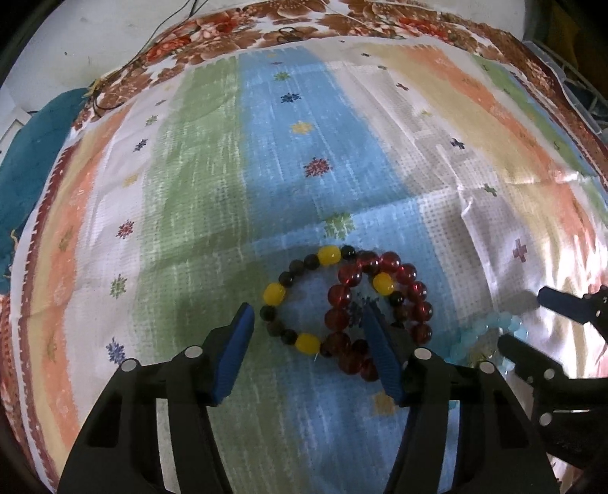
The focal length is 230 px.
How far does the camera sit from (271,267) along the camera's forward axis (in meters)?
0.148

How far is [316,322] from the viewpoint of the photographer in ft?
0.439

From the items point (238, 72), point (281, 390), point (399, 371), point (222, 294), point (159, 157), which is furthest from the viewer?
point (238, 72)

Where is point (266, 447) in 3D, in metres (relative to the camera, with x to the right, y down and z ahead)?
(-0.025, 0.118, 0.102)

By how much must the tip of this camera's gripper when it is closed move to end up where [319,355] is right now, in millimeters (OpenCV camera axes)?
(7, 26, -4)

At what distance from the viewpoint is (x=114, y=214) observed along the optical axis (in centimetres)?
17.9

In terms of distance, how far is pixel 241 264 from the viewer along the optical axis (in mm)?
151

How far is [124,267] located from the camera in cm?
15.6

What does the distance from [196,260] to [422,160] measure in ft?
0.642

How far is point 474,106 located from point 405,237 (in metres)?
0.262

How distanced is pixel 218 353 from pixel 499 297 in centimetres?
17.5

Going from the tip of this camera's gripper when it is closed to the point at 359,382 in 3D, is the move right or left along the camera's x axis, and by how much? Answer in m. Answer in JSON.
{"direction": "right", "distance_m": 0.030}

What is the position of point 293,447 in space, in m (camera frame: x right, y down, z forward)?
(-0.008, 0.116, 0.102)

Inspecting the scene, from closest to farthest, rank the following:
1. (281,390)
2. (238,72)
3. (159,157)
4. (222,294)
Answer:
(281,390) → (222,294) → (159,157) → (238,72)

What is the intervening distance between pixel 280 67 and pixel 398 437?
42.4cm

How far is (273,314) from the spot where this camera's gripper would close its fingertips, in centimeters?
2.1

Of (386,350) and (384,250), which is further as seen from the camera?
(384,250)

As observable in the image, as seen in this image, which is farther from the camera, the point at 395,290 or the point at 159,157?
the point at 159,157

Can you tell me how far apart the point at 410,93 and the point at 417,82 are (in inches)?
1.94

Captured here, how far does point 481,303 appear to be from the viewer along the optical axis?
12.3 cm

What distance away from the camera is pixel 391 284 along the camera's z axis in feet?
0.436

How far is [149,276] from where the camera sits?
0.151 meters

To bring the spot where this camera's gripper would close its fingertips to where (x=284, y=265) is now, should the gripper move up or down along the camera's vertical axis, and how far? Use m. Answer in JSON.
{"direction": "up", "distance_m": 0.026}

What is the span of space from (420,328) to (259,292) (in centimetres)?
10.1

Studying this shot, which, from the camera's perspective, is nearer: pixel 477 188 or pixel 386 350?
pixel 386 350

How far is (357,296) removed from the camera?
0.138 metres

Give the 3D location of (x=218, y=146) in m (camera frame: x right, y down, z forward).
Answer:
(-0.087, -0.101, 0.198)
